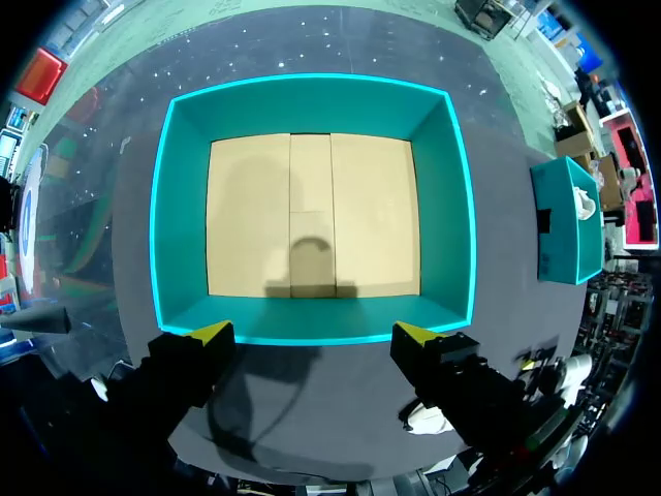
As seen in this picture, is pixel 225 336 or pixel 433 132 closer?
pixel 225 336

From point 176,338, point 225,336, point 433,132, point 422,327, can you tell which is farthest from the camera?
point 433,132

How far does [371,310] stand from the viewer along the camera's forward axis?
10.83 inches

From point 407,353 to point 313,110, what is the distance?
306 millimetres

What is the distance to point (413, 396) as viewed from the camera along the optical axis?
351 millimetres

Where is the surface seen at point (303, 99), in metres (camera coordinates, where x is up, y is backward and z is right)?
(0.194, -0.241, -0.026)

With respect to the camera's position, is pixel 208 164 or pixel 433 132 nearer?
pixel 433 132

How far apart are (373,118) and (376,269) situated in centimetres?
23.6

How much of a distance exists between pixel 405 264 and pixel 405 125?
226 mm

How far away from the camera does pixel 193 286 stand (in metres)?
0.284

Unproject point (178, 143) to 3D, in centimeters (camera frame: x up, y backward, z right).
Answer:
(14.2, -22.6, -19.7)

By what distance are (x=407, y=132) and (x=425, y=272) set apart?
0.235m

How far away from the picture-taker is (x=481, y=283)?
351 millimetres

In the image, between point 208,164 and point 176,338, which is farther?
point 208,164

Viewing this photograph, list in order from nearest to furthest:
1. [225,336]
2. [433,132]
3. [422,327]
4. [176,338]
[176,338], [225,336], [422,327], [433,132]

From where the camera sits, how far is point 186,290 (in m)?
0.261

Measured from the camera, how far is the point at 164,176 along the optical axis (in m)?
0.208

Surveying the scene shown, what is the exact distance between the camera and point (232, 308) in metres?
0.276

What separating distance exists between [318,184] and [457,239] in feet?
0.715

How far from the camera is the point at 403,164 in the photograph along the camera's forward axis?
1.110ft

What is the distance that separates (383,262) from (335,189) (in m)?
0.139

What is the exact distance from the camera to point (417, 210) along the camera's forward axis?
342 millimetres

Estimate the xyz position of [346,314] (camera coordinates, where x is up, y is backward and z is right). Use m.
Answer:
(-0.084, -0.264, 0.030)
